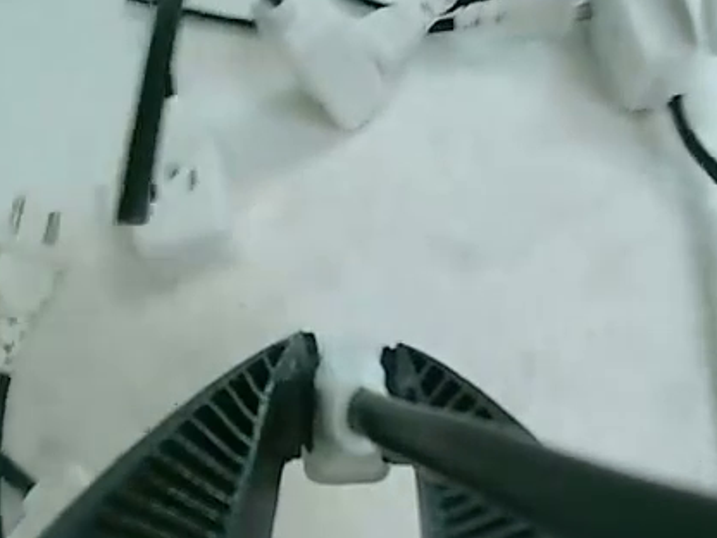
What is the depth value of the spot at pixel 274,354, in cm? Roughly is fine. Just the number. 13
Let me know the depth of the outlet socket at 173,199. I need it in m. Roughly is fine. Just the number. 0.24
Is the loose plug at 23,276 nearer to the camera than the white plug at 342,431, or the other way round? white plug
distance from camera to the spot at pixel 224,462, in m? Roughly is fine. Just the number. 0.10
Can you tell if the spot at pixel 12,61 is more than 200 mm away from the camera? Yes
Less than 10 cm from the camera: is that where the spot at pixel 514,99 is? No
